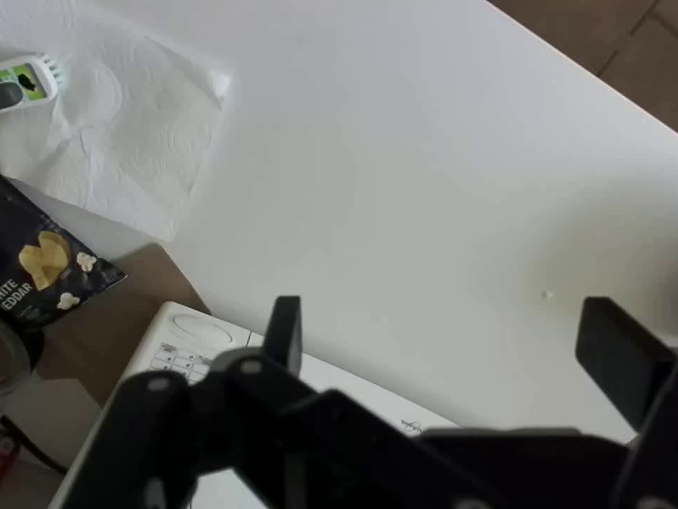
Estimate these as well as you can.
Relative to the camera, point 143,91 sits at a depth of 469 mm.
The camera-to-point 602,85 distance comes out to 462 mm.
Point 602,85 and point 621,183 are 101 mm apart.
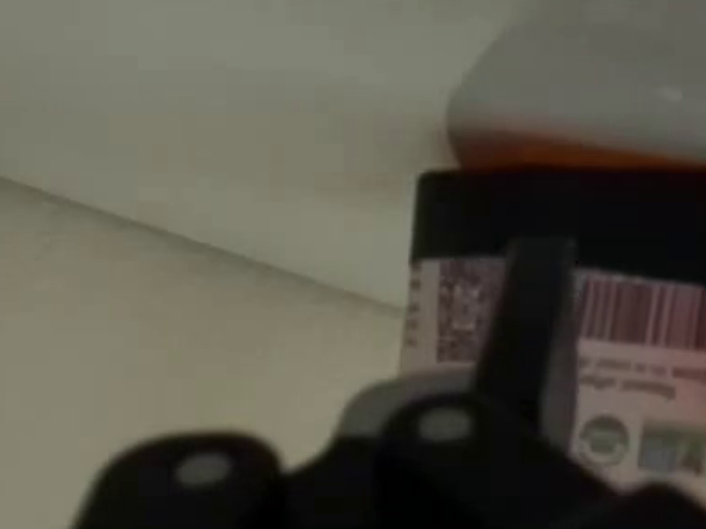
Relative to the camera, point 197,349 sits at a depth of 465 mm.
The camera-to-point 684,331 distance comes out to 198 mm.
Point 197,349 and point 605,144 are 273 mm apart.
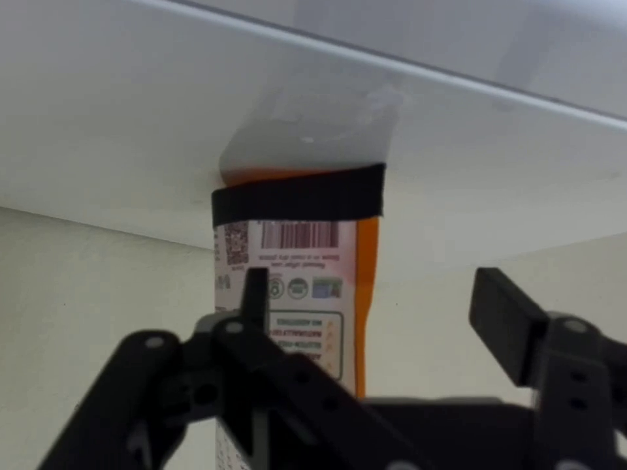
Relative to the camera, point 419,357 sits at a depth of 473 mm.
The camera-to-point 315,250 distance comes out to 177 mm.
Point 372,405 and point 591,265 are 519 mm apart.
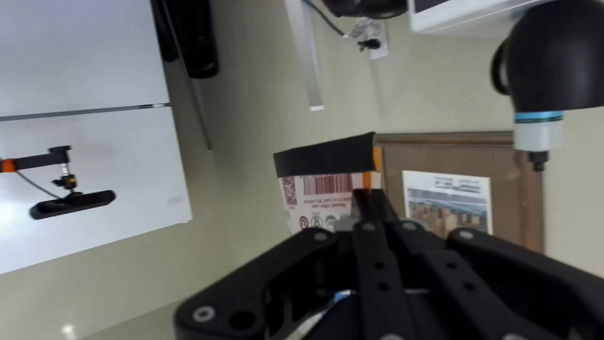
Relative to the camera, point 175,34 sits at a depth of 1822 mm.
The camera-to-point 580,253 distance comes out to 731 mm.
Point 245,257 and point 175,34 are 1558 mm apart.
